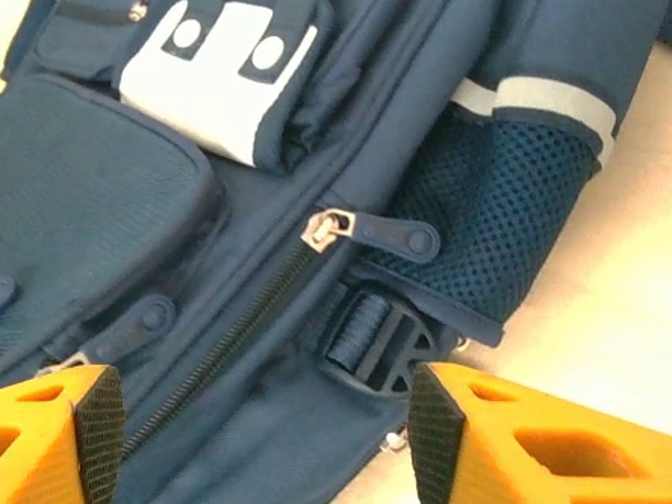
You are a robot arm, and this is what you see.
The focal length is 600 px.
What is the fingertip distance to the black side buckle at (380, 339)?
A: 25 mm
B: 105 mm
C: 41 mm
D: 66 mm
B
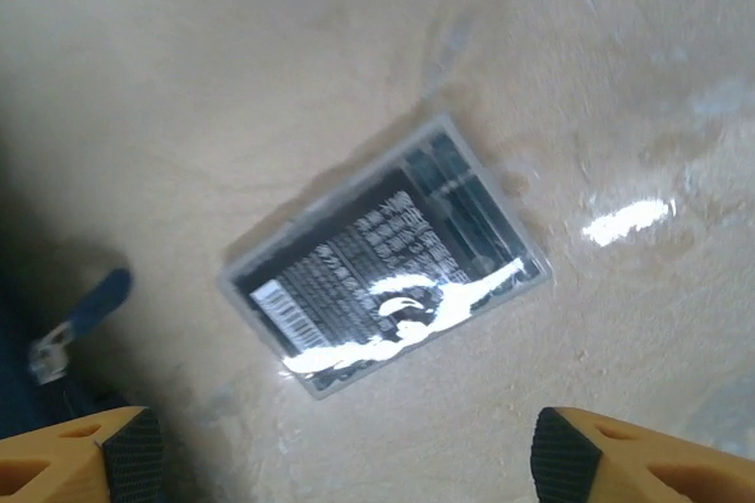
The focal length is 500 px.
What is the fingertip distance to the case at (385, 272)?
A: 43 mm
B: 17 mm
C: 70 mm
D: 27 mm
C
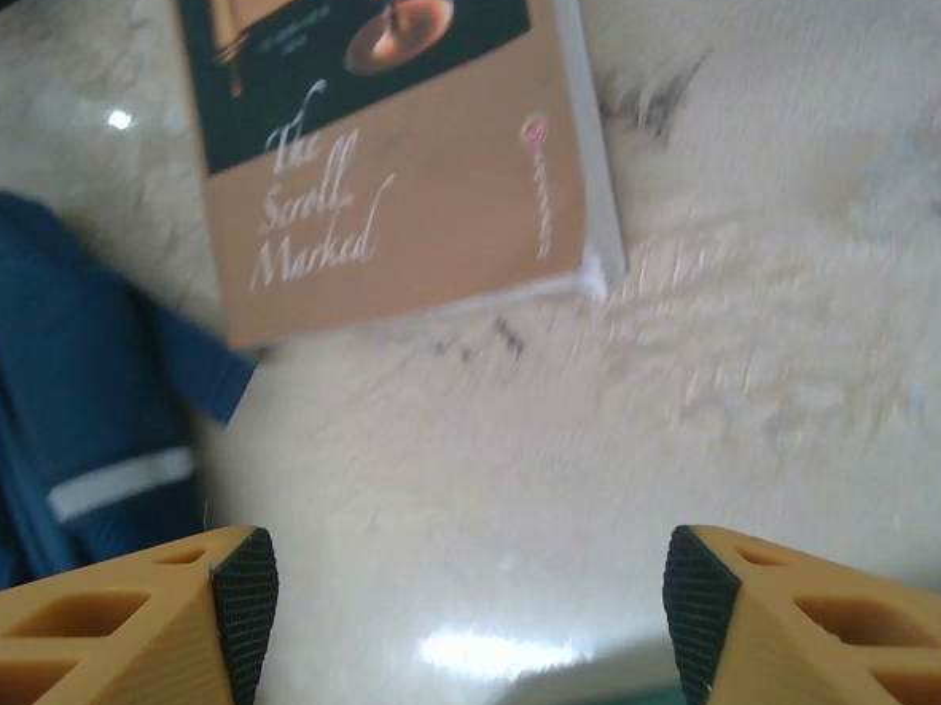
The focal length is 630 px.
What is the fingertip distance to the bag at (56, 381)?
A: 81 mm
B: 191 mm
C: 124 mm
B
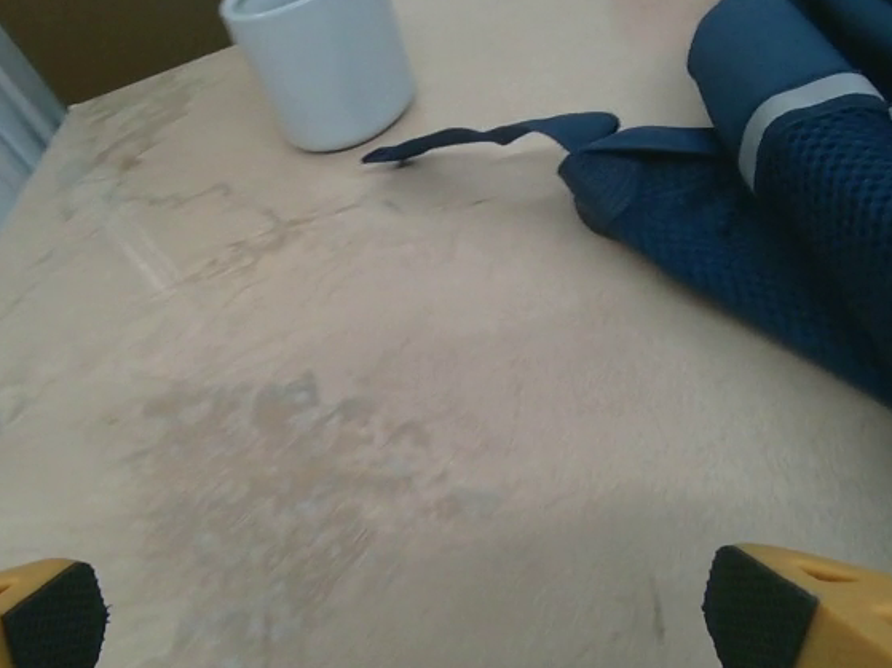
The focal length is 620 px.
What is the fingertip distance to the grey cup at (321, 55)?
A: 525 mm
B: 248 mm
B
